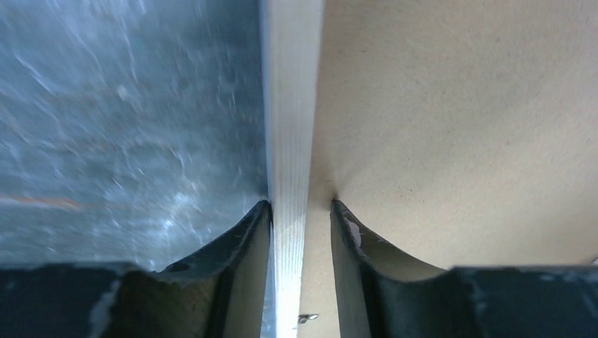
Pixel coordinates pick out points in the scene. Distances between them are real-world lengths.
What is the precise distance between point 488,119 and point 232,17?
0.12 metres

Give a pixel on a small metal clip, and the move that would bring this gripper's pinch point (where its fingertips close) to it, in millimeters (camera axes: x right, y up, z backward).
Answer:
(307, 318), offset (4, -100, -93)

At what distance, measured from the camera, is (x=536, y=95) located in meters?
0.14

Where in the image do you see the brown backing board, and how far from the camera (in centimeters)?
[458, 120], 14.0 centimeters

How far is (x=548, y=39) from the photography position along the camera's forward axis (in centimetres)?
12.0

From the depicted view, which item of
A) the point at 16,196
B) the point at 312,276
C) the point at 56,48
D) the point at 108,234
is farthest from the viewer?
the point at 312,276

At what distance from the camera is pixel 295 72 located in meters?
0.11

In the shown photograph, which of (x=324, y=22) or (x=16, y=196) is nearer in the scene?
(x=324, y=22)

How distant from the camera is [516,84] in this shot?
132mm

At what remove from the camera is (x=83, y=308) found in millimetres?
31

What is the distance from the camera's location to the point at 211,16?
9.5 cm

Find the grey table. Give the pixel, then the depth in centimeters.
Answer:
(127, 120), 11.2 centimeters

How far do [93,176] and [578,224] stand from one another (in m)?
0.30

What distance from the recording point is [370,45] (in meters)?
0.11

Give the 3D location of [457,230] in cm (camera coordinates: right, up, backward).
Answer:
(10.1, -4.0, -20.1)

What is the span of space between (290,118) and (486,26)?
0.264 feet

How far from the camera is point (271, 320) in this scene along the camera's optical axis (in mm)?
233

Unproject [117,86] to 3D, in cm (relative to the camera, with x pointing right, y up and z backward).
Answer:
(-6.4, 2.9, -10.4)

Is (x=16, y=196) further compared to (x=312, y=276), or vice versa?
(x=312, y=276)

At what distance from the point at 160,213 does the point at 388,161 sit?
0.11 meters
